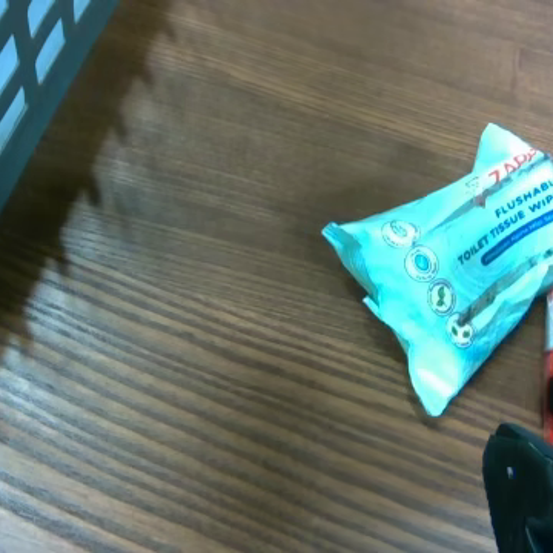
the packet seen at 453,258 lateral offset relative to the gripper = Right by 9 centimeters
forward TCP travel left to the packet seen at 453,258 = 11 centimeters
